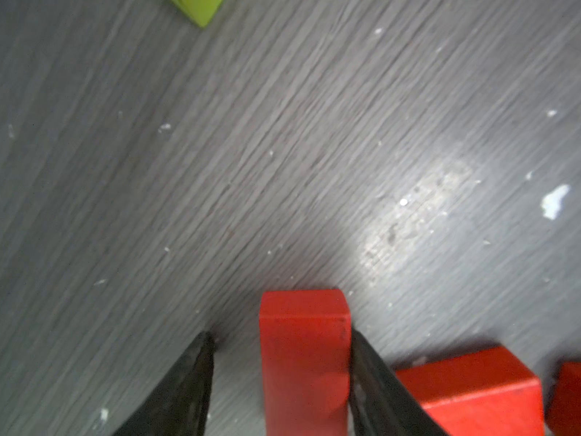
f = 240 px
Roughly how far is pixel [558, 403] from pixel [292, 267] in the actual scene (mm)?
around 112 mm
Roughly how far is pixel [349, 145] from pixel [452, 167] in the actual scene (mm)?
around 33 mm
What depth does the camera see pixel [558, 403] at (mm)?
around 101 mm
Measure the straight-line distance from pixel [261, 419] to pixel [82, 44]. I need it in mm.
around 140 mm
